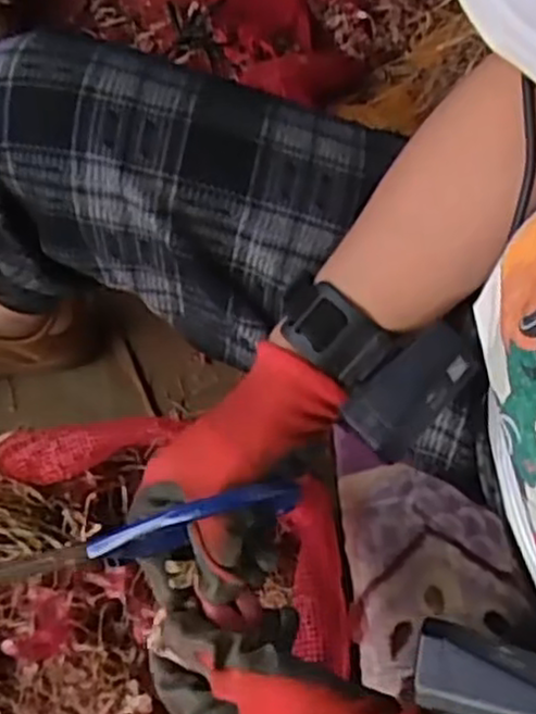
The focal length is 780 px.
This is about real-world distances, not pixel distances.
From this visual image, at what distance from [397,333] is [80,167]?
0.190 metres

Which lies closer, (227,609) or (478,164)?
(478,164)

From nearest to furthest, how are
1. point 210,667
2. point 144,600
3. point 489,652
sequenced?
1. point 489,652
2. point 210,667
3. point 144,600

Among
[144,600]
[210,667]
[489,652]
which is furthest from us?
[144,600]

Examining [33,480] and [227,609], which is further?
[33,480]

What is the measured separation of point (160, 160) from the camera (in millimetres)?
412

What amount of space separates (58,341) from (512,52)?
1.991ft

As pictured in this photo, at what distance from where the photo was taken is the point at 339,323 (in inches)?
15.40

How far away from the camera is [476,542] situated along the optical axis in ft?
1.693

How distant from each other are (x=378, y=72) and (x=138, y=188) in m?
0.665

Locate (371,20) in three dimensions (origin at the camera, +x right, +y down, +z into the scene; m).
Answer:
(0.137, -0.450, 1.015)

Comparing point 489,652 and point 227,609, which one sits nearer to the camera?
point 489,652

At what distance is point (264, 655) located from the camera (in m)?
0.387

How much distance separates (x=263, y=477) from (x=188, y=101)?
20.5 centimetres

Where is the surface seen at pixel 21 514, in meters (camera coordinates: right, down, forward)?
(-0.170, 0.107, 0.536)

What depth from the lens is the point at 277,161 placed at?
421 millimetres

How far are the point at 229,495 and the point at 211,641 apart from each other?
0.242 ft

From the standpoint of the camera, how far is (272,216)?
0.422 metres

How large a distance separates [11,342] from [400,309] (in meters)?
0.510

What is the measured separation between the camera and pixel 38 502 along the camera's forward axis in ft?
1.766

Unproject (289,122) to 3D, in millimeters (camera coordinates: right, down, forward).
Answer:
(12, -132, 429)

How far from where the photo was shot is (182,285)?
18.30 inches

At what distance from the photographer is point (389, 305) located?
1.318ft
